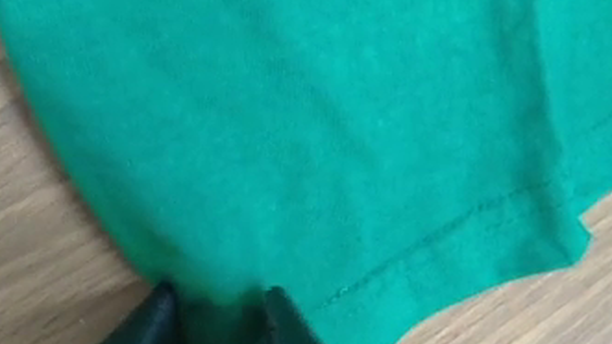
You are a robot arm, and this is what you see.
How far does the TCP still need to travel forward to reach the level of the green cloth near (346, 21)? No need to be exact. The green cloth near (346, 21) is 4 cm ahead.
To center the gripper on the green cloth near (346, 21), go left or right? The green cloth near (346, 21)? right.
